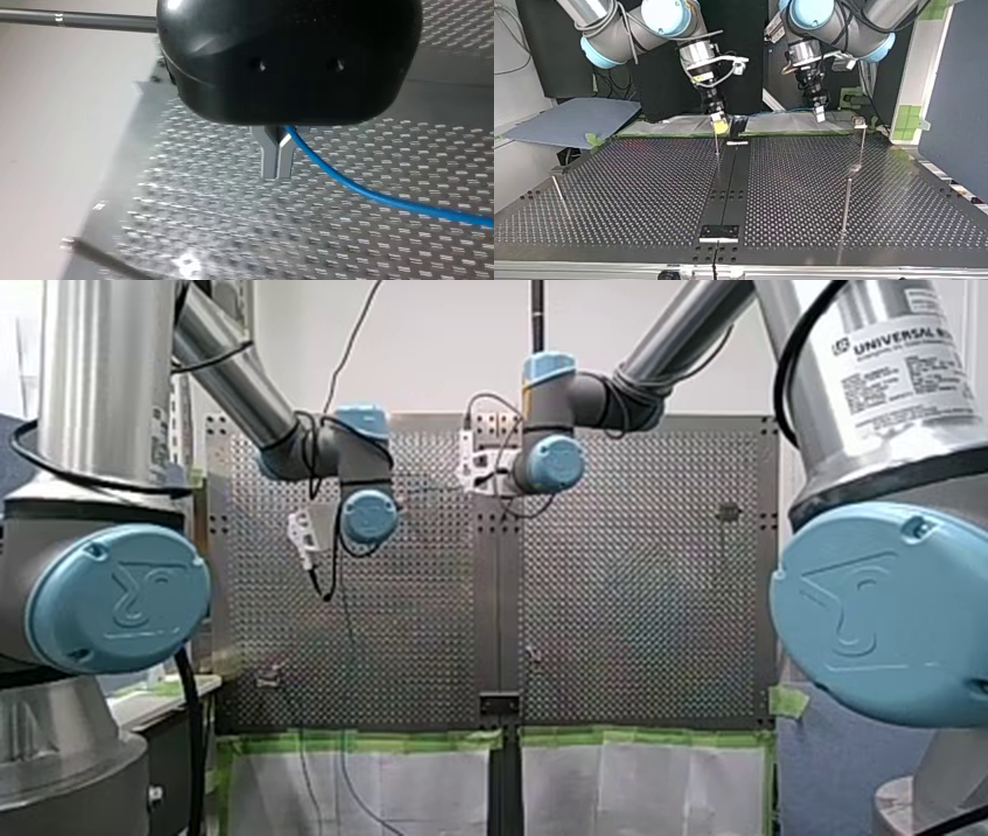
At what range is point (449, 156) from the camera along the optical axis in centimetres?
41.0

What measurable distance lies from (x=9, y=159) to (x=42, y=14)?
0.319 m

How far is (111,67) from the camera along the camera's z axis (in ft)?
1.873

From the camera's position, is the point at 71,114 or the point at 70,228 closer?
the point at 70,228

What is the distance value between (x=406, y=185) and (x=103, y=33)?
53.5 cm

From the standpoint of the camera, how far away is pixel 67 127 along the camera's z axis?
20.58 inches

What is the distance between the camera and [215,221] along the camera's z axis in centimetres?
41.0

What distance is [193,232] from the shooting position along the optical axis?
1.335 ft

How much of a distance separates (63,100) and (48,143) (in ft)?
0.259

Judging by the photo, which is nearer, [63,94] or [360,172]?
[360,172]

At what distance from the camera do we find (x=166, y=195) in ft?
1.428

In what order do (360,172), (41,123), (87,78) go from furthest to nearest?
(87,78) > (41,123) > (360,172)

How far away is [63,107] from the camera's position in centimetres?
54.4

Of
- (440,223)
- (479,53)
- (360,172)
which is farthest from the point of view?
(479,53)

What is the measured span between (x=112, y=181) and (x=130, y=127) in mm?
82

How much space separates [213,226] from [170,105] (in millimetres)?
194

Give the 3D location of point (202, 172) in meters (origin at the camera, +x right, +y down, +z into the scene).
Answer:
(-0.061, 0.028, 0.444)

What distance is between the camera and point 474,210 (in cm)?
37.6

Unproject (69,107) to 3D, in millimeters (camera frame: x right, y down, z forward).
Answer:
(-278, -68, 543)

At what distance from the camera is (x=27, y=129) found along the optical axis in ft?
1.721

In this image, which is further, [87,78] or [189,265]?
[87,78]

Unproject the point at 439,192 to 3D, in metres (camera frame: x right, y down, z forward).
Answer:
(0.207, 0.045, 0.391)

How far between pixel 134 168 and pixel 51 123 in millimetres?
170
